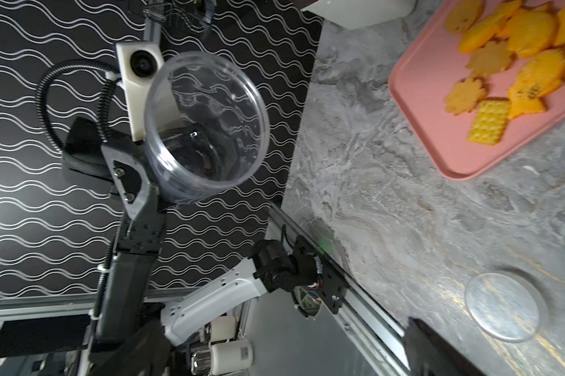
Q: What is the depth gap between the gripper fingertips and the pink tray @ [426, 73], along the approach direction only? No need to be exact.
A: About 34 centimetres.
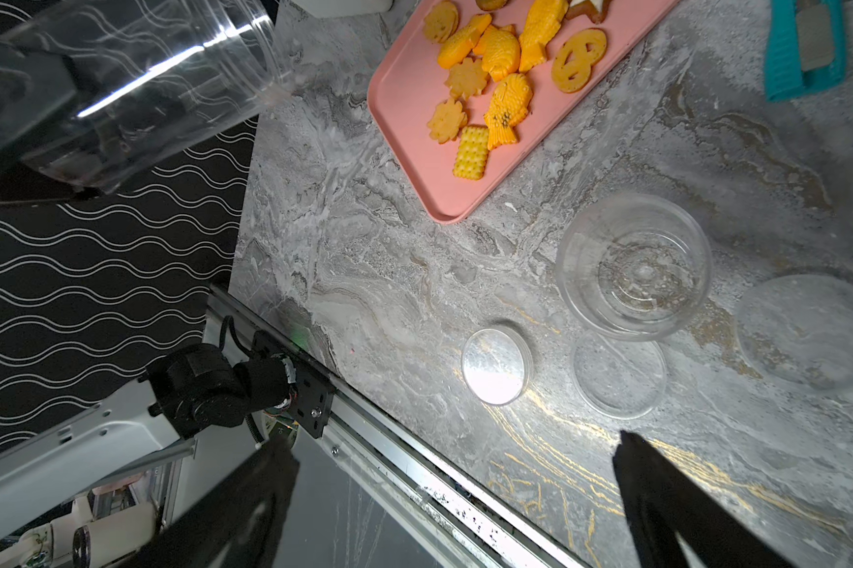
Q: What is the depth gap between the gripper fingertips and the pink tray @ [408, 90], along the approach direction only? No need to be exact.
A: About 37 centimetres.
